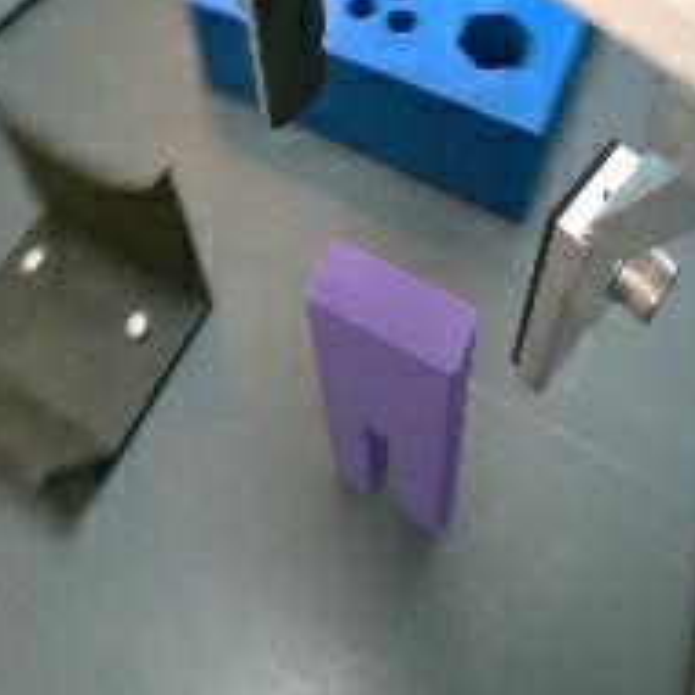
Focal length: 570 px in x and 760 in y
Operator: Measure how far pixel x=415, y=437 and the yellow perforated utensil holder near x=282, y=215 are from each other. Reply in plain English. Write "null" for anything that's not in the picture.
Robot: null
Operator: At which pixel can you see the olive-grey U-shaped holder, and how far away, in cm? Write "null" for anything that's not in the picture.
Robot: x=67, y=309, 30.8 centimetres
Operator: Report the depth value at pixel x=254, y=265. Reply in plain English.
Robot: The camera depth at pixel x=254, y=265 is 32.1 centimetres.
